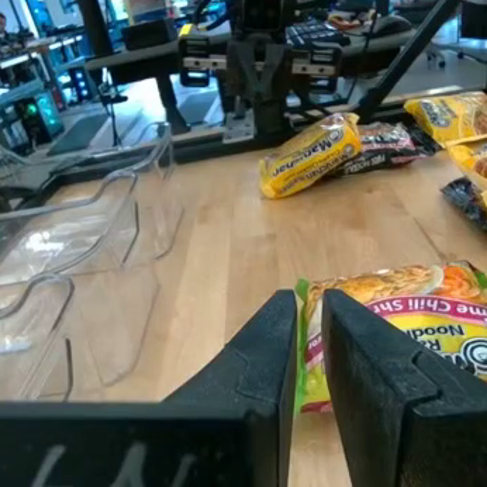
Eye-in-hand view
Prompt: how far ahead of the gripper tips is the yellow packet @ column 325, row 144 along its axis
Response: The yellow packet @ column 325, row 144: 44.5 cm.

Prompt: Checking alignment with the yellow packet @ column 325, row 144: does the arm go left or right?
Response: Right, as far as I can tell.

